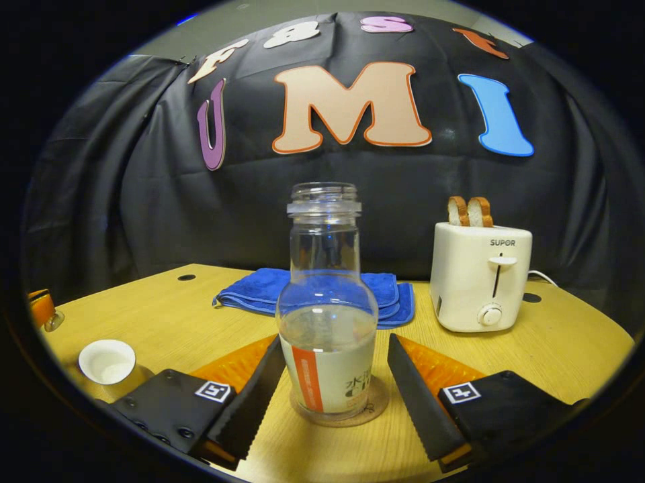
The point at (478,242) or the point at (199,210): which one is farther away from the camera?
the point at (199,210)
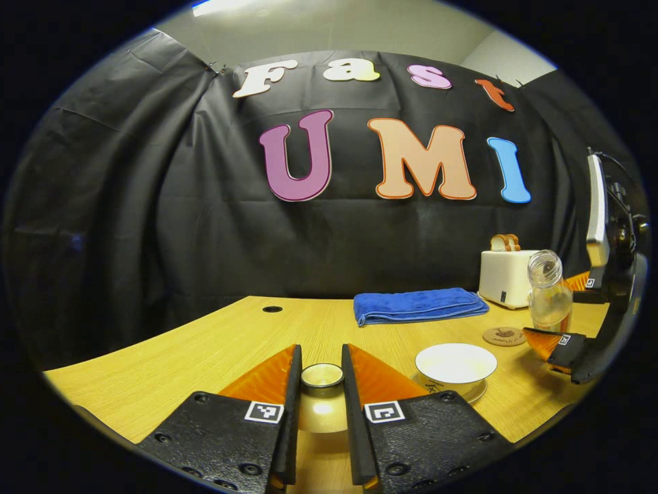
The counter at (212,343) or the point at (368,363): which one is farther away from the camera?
the counter at (212,343)
